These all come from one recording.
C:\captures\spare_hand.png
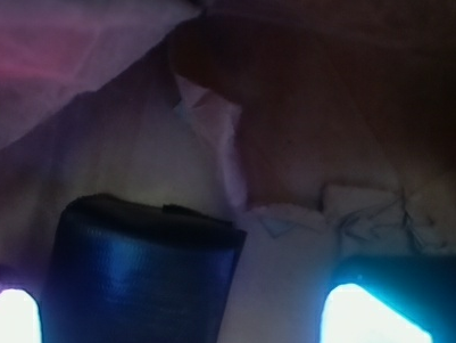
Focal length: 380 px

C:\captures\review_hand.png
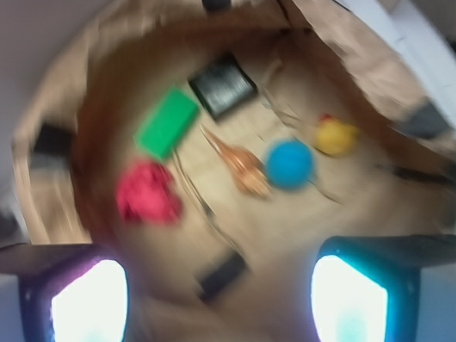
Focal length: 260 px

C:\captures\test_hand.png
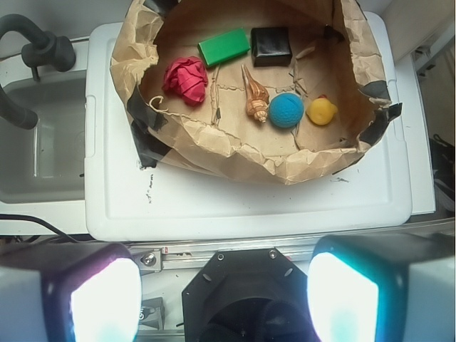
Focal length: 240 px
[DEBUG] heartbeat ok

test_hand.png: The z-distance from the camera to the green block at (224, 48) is 29.2 cm.
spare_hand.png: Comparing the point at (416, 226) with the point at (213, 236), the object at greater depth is the point at (416, 226).
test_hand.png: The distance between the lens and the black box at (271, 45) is 28.3 cm.
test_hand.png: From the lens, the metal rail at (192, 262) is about 28.1 cm away.
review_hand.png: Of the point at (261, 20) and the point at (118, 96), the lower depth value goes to the point at (261, 20).
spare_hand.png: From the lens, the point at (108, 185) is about 10.4 cm away.
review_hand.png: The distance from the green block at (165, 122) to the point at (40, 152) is 10.8 cm.
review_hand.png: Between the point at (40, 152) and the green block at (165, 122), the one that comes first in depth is the point at (40, 152).
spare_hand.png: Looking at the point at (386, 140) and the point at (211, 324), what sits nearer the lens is the point at (211, 324).
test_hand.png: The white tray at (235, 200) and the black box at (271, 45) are 19.5 cm apart.
